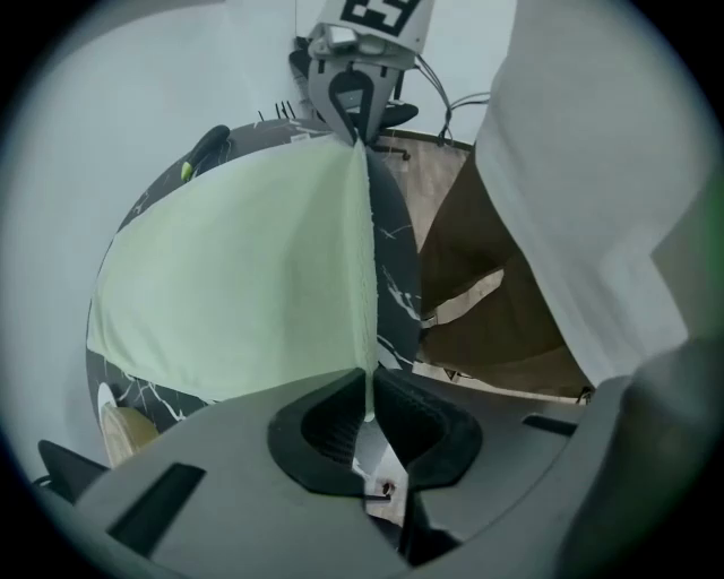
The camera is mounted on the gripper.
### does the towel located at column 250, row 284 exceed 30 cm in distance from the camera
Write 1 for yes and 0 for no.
0

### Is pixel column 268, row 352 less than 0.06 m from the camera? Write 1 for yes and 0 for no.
0

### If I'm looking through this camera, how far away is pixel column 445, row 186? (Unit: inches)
45 in

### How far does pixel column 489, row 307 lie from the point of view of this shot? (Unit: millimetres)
210 mm

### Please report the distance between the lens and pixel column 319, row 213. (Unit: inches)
6 in

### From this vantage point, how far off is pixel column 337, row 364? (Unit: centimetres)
12 cm

